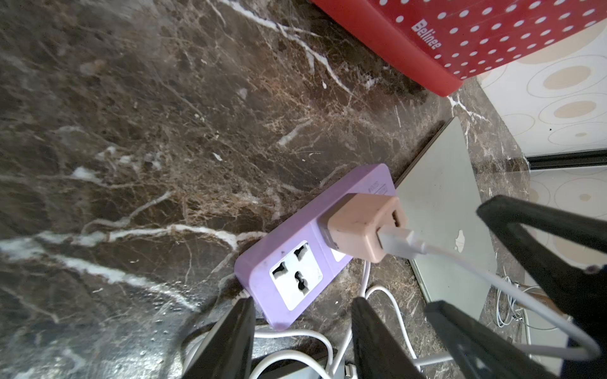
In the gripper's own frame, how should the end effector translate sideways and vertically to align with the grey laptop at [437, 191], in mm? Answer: right by 188, down by 46
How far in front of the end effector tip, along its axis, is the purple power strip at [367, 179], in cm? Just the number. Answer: 10.8
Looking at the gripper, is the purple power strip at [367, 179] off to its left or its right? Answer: right
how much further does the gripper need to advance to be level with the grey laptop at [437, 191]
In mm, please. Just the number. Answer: 197
